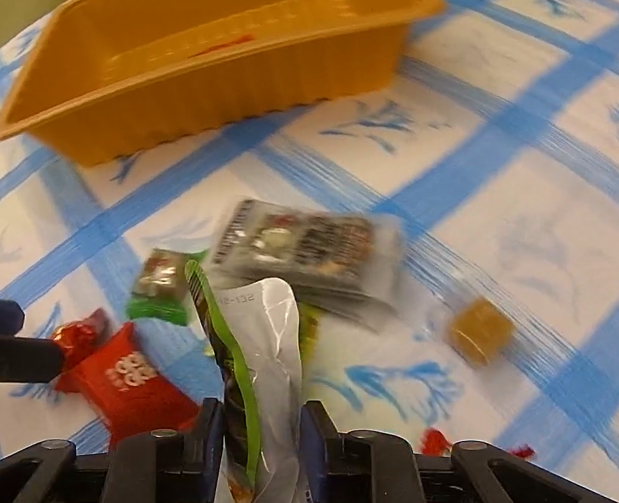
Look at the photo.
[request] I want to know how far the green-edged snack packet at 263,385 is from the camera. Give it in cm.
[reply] The depth of the green-edged snack packet at 263,385 is 13.4cm.
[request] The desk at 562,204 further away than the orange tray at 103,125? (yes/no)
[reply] no
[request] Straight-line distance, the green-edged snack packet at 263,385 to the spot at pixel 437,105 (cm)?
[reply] The 3D distance between the green-edged snack packet at 263,385 and the spot at pixel 437,105 comes to 21.5cm.
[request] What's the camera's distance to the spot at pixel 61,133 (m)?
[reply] Measured from the camera, the spot at pixel 61,133 is 0.270m away.
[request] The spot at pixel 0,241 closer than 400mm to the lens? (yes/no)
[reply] yes
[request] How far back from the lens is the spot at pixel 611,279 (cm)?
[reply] The camera sees the spot at pixel 611,279 at a depth of 19.5cm.
